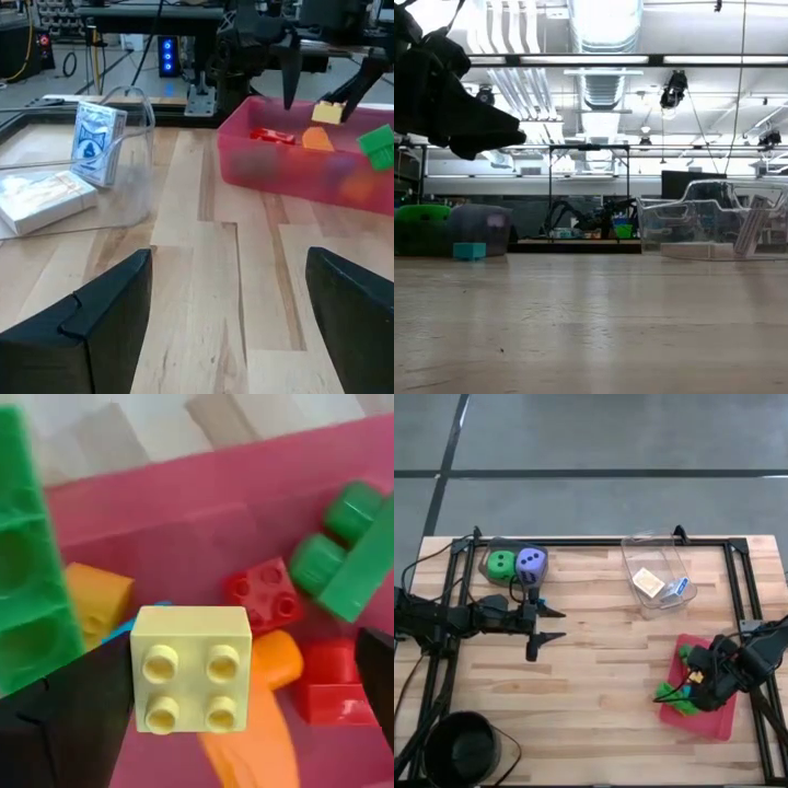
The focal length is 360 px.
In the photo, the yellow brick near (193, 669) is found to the left of the gripper.
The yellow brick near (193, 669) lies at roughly 102 mm from the camera.
